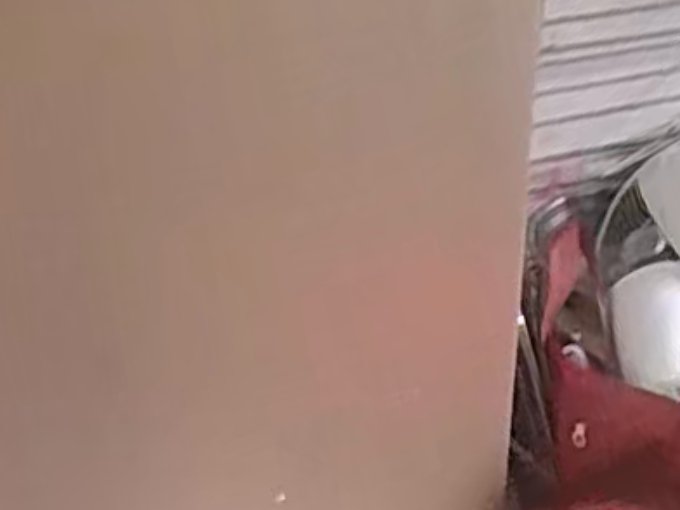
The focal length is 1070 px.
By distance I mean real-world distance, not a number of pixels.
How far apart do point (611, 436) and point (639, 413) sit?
0.03 m

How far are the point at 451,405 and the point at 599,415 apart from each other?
11.3cm

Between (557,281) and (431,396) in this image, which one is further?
(557,281)

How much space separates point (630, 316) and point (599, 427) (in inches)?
5.59

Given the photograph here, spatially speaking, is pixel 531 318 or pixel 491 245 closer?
pixel 491 245

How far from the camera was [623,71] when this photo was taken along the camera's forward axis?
1439mm

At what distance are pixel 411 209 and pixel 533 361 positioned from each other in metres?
0.27

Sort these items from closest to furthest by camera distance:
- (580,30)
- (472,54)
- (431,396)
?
(472,54) < (431,396) < (580,30)

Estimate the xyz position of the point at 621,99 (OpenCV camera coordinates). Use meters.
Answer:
(0.388, -0.214, 1.439)

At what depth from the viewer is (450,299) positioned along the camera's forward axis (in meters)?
0.70

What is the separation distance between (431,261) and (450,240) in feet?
0.06

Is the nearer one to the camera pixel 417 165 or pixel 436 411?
pixel 417 165

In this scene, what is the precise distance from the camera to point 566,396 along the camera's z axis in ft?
2.64

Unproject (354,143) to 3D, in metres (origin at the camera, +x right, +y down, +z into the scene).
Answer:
(0.009, -0.062, 0.588)

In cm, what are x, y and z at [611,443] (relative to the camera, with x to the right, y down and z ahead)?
(19.9, 13.8, 76.7)

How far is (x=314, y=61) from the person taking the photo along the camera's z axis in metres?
0.53

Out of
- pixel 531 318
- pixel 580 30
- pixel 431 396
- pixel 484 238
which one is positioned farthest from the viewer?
pixel 580 30

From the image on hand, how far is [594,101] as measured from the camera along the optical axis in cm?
139.4

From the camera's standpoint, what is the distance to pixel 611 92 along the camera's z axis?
1.43m

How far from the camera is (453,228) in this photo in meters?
0.67

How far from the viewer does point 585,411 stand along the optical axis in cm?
78.8

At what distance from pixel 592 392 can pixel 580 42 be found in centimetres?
70.1

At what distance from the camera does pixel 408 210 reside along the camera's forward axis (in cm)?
64.8
